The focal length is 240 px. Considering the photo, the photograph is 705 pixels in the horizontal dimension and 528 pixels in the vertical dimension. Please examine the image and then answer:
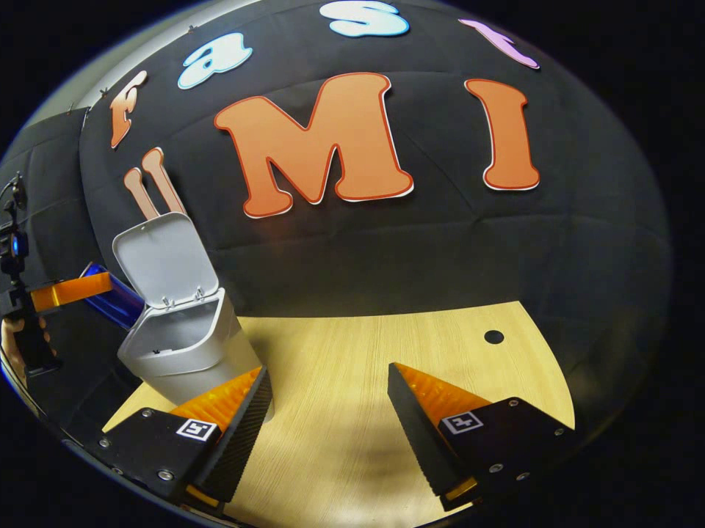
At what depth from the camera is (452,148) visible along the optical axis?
36.4 centimetres

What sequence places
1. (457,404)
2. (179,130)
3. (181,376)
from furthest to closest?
1. (179,130)
2. (181,376)
3. (457,404)

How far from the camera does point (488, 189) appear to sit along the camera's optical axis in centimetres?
40.3

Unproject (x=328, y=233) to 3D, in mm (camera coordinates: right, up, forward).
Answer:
(-49, 73, 491)

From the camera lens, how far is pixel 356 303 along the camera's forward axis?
0.621 m

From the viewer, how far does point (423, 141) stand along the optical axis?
0.363 meters

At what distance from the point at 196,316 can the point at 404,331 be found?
0.506m

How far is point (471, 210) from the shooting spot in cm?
43.6

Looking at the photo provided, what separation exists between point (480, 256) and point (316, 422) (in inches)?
21.26

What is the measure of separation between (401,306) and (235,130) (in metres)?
0.615

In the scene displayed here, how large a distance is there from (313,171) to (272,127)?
0.433 feet

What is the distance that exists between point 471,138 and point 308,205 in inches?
14.19

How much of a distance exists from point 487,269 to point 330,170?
1.449 feet

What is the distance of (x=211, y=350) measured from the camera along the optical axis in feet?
0.868

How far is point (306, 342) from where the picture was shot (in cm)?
60.5

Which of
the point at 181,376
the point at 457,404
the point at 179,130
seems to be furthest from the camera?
the point at 179,130

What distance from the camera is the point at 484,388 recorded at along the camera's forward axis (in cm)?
37.9

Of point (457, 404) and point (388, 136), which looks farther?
point (388, 136)

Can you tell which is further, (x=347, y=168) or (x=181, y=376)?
(x=347, y=168)

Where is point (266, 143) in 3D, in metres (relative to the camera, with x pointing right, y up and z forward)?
(-0.156, 0.265, 0.378)

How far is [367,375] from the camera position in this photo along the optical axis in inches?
18.94

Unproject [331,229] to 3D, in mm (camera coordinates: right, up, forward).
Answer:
(-42, 80, 485)

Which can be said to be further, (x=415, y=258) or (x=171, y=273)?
(x=415, y=258)
